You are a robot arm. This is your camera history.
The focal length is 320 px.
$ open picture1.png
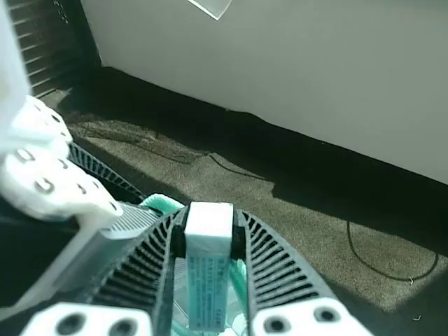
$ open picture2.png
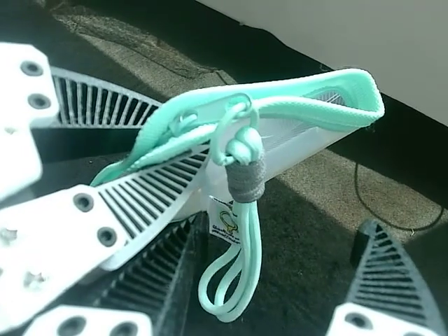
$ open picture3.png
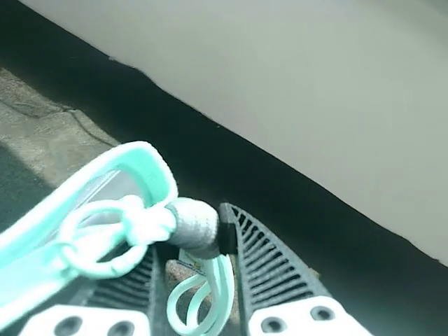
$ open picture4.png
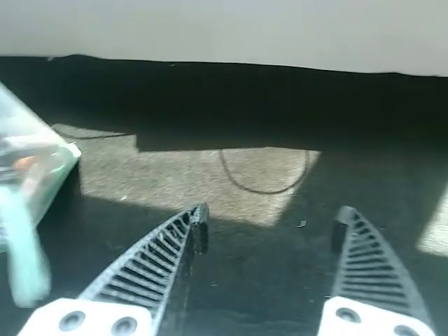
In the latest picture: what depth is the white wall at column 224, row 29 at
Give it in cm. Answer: 35.1 cm
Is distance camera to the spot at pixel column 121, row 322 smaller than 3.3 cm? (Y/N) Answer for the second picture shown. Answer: N
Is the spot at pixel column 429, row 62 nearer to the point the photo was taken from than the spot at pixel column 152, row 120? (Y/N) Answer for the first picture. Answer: Y
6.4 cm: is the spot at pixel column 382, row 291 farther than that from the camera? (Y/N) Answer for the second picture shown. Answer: Y
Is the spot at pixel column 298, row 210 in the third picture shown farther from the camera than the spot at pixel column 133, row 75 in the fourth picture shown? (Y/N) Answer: N
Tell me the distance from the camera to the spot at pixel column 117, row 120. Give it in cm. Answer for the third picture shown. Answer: 34.8 cm
